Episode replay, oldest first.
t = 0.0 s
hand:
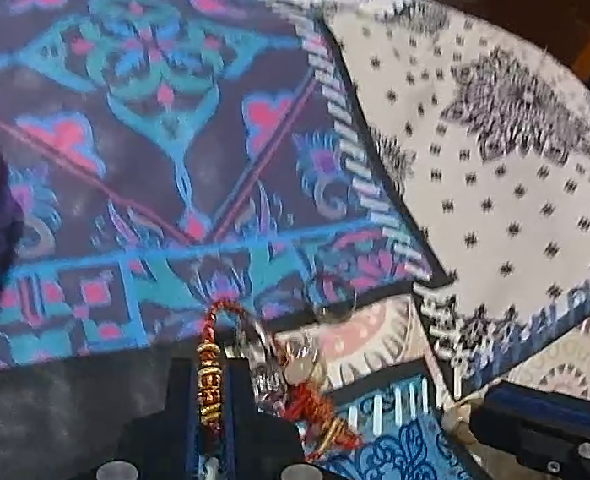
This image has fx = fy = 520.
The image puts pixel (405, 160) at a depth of twenty-seven centimetres.
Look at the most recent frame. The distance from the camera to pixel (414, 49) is thirty-one centimetres.
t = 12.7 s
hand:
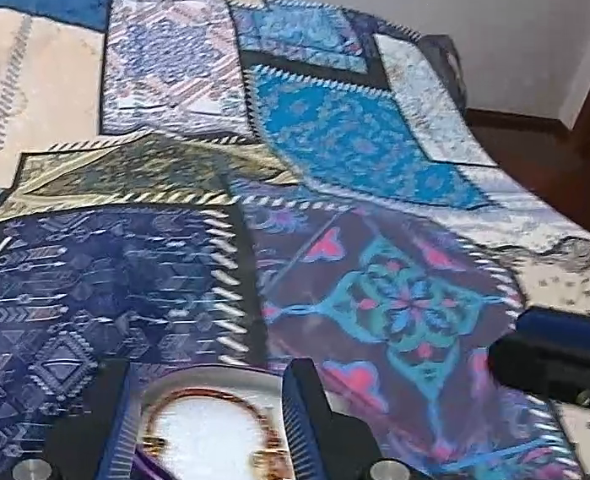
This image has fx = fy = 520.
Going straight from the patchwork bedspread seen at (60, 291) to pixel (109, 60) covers forty-one centimetres.
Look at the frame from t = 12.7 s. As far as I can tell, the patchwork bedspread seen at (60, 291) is twenty-five centimetres from the camera.
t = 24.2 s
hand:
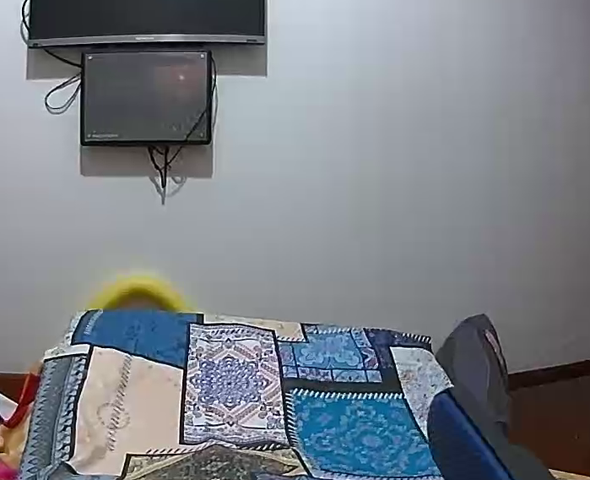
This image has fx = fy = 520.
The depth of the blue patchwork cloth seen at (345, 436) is seventy-nine centimetres.
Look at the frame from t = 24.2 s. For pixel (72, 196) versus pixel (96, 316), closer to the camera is pixel (96, 316).
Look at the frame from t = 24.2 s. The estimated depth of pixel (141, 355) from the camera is eighty-six centimetres.
